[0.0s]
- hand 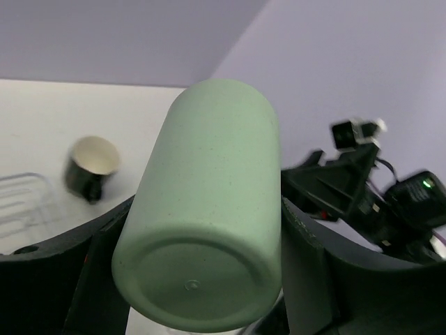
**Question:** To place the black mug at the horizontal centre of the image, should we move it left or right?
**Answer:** right

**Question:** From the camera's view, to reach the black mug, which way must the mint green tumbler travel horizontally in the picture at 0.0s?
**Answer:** left

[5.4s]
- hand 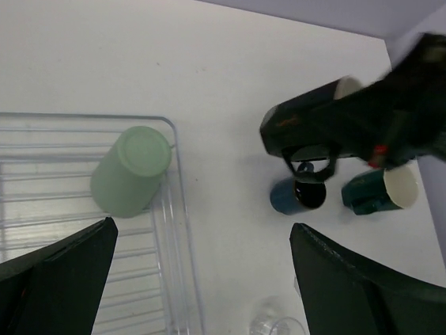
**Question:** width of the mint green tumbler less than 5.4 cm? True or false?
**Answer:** false

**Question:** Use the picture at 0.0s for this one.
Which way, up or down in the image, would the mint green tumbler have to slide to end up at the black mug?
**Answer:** up

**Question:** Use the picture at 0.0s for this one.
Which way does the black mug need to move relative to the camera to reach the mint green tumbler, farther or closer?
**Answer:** closer

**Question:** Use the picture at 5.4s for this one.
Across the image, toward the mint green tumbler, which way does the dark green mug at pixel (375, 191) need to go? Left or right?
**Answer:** left

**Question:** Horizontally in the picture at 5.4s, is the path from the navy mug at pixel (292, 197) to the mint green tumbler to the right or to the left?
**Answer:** left

